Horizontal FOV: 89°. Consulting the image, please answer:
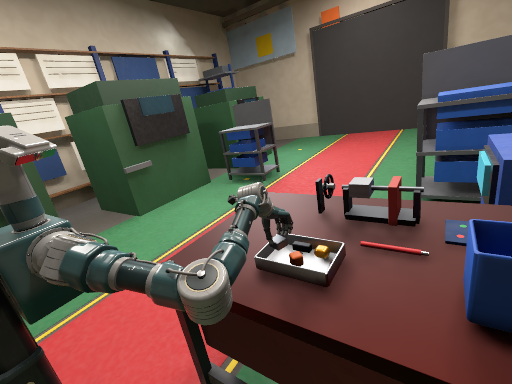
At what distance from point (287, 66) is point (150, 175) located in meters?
6.413

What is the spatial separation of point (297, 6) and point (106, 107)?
6849 millimetres

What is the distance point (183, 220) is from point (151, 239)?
1.800ft

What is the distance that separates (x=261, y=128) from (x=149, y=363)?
4.175 m

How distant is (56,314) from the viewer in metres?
2.234

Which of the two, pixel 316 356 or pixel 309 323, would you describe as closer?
pixel 309 323

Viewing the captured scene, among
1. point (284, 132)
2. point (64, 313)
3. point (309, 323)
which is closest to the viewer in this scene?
point (309, 323)

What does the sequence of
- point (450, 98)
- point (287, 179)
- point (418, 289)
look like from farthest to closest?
point (287, 179), point (450, 98), point (418, 289)

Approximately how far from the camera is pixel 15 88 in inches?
187.39

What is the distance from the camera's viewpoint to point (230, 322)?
0.965 m

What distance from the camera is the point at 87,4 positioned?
18.852 feet

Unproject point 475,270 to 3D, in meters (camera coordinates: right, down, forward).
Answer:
(0.449, 0.161, 0.531)

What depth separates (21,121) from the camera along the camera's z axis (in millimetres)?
4838

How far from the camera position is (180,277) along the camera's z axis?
0.488m

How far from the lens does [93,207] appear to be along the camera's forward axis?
5.282 metres

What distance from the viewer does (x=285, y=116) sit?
30.520 feet

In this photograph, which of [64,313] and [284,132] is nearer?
[64,313]

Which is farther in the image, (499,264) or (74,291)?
(74,291)

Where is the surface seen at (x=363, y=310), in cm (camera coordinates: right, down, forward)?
(27.2, 29.9, 65.6)

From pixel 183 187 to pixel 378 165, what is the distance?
3587 millimetres

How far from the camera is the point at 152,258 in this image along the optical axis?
2.861m

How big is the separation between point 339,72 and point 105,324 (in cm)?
812.3

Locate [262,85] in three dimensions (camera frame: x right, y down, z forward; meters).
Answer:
(0.234, -3.840, 9.365)
